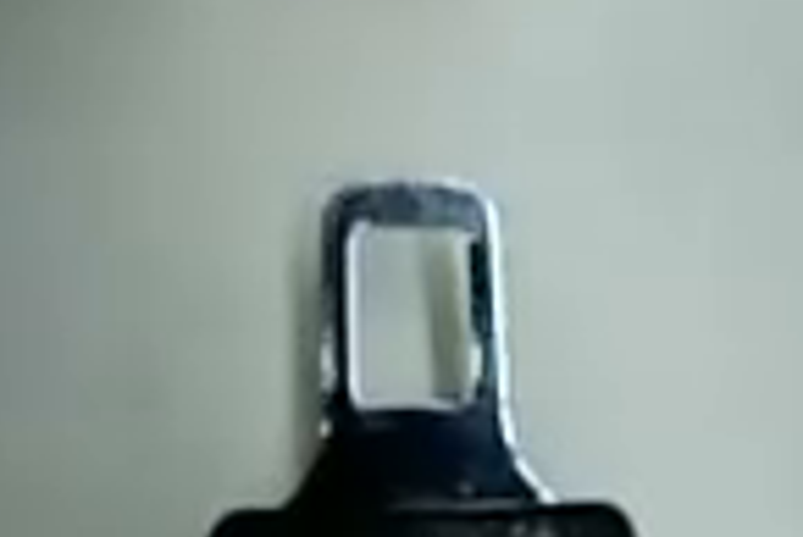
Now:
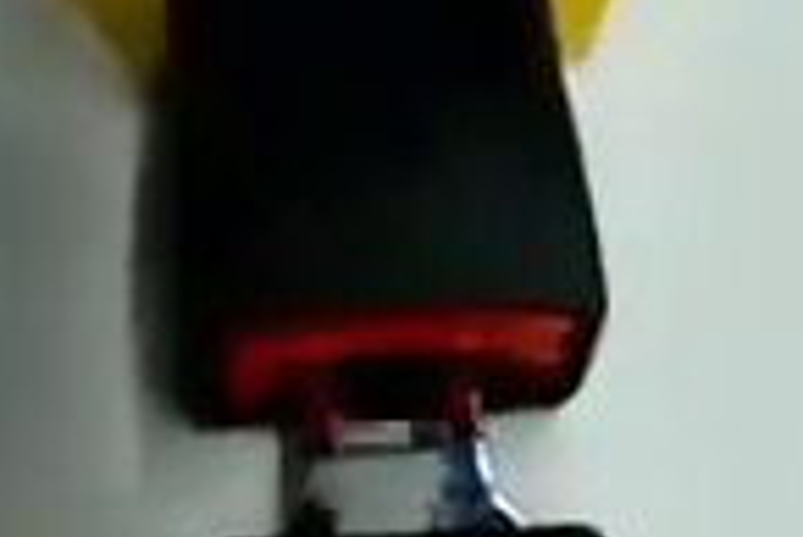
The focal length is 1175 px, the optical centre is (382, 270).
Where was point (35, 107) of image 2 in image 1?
out of view
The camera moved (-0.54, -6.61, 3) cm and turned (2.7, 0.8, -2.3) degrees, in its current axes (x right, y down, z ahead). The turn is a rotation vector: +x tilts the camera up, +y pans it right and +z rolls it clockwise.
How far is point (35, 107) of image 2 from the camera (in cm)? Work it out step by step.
In image 1: out of view, so can't triangulate
Estimated depth ≈ 17.1 cm
